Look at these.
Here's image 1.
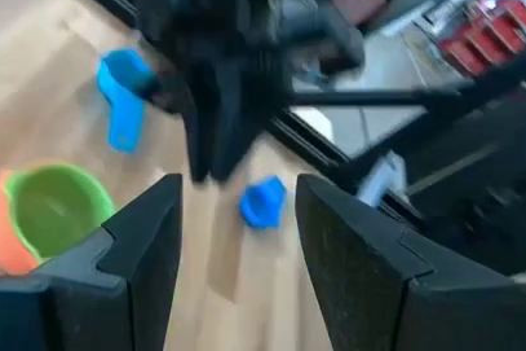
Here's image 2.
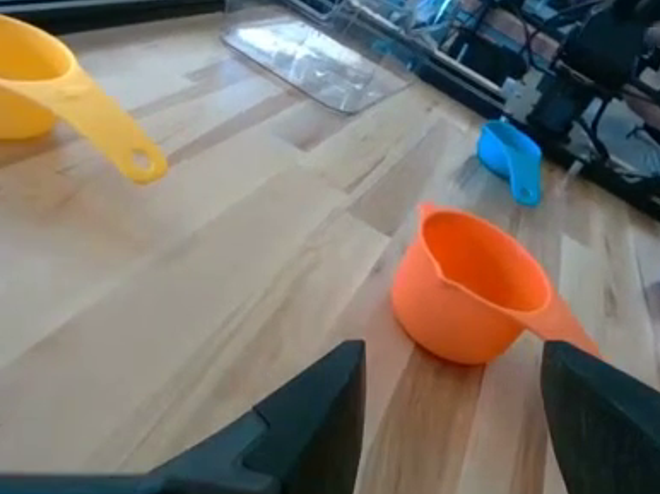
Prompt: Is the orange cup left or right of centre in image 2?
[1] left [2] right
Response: 2

